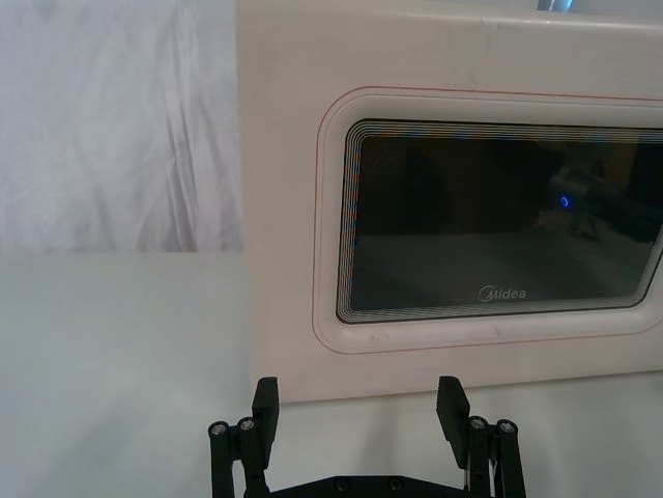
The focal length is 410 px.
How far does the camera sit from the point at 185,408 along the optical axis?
0.956 ft

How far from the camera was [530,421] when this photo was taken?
284 mm

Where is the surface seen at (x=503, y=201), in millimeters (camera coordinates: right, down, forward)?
(101, -29, 244)

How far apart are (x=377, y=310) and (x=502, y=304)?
0.290 ft

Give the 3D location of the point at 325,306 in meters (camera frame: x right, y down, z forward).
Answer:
(-0.005, 0.034, 0.247)

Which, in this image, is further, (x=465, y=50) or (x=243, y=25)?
(x=465, y=50)

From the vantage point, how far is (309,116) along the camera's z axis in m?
0.197

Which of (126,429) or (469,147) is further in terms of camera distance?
(126,429)

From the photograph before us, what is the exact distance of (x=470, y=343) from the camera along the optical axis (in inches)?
10.89

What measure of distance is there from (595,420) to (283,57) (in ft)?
1.018

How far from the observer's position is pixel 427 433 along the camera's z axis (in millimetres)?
274

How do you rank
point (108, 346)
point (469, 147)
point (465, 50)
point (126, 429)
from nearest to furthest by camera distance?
point (465, 50)
point (469, 147)
point (126, 429)
point (108, 346)

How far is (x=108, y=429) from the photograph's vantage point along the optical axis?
0.896ft

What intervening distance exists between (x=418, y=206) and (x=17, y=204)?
56.2 centimetres

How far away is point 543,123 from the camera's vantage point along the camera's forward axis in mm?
222

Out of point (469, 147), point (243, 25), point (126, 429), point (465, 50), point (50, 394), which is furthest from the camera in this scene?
point (50, 394)

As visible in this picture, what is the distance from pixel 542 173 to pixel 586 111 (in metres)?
0.039

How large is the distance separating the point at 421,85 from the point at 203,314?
0.971ft

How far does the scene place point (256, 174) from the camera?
0.204 metres

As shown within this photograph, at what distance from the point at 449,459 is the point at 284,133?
0.219 metres

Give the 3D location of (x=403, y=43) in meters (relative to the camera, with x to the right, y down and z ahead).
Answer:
(0.032, -0.096, 0.190)

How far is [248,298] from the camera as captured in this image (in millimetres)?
233

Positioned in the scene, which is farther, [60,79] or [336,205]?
[60,79]
